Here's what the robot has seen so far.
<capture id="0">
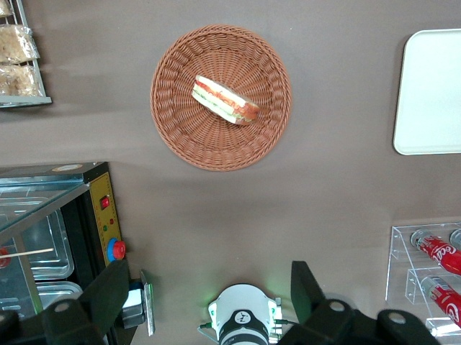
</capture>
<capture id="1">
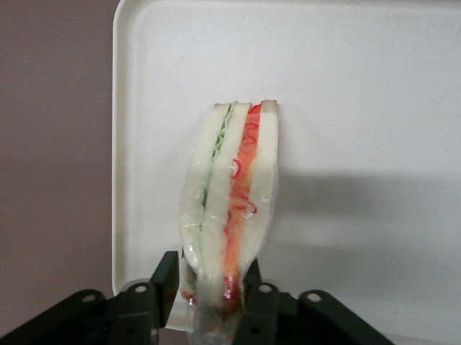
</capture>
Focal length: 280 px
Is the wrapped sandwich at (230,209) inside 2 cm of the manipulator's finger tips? no
